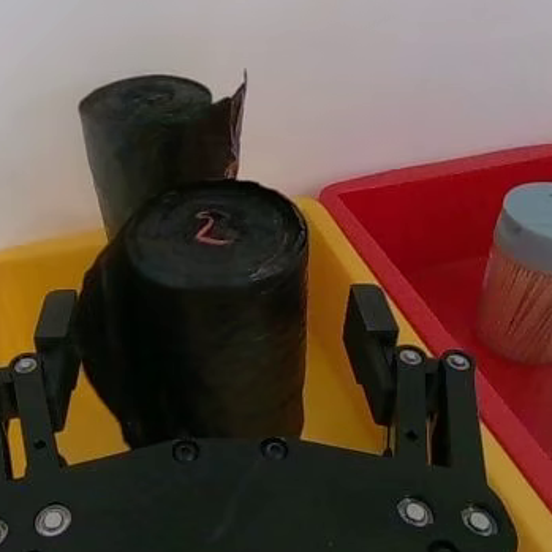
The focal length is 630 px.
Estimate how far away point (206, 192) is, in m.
0.16
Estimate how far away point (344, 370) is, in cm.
31.1
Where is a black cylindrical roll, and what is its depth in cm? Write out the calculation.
Pixel: (157, 133)
Edges: (91, 164), (239, 131)
Apparent size = √((239 − 91)² + (164 − 131)²) = 152 px
Physical size ≈ 5.4 cm
Depth = focal length × physical size ÷ apparent size = 630 × 5.4 ÷ 152 = 22.4 cm
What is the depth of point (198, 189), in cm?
16.6
